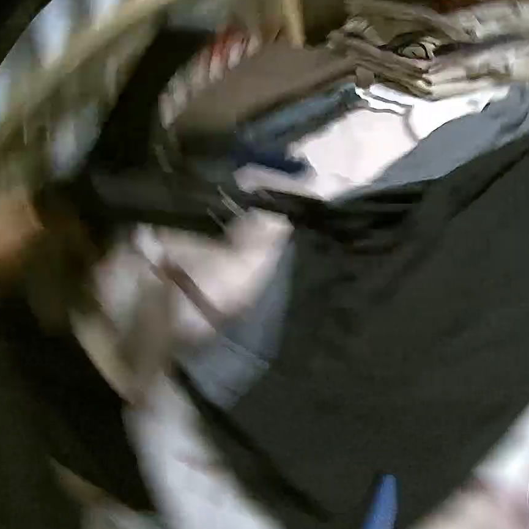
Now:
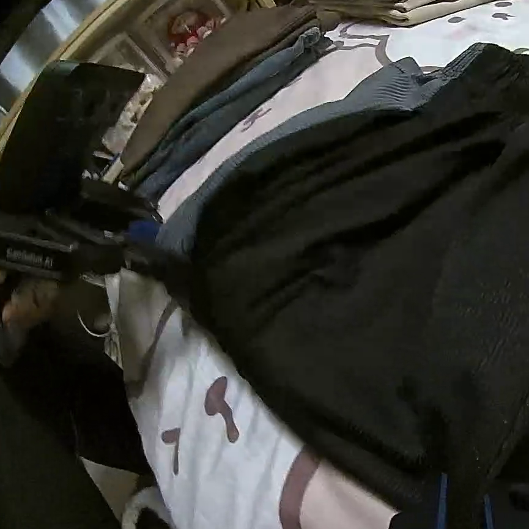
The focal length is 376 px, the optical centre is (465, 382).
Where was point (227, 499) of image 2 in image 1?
out of view
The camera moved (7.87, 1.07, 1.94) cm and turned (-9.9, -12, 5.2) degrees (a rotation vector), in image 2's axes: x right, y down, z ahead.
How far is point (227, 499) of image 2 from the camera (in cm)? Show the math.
Match in image 1: out of view, so can't triangulate
Depth by eye ≈ 14.9 cm
